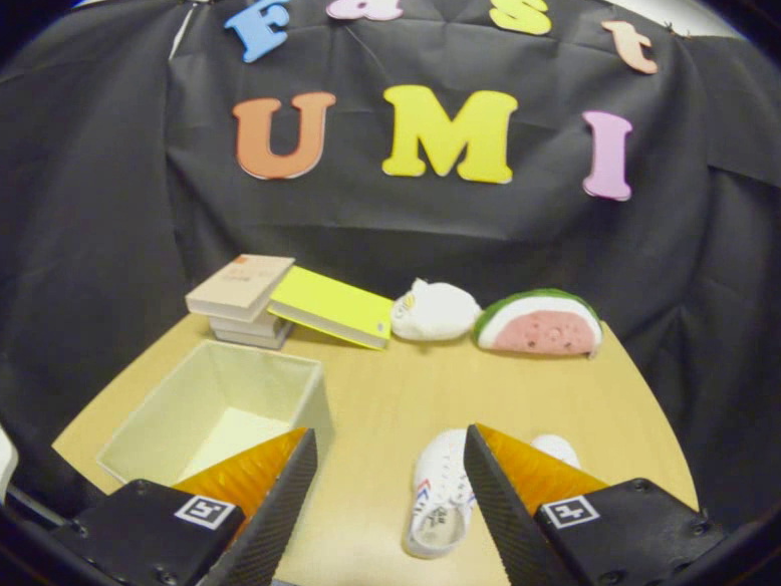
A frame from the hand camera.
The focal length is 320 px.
Query: Which half of the frame is the better place to drop a tool that must not touch the watermelon-slice toy located at (540, 323), right or left?
Result: left
Query: To find the watermelon-slice toy located at (540, 323) in the image after spotting the yellow-green book, should I look left or right?
Result: right
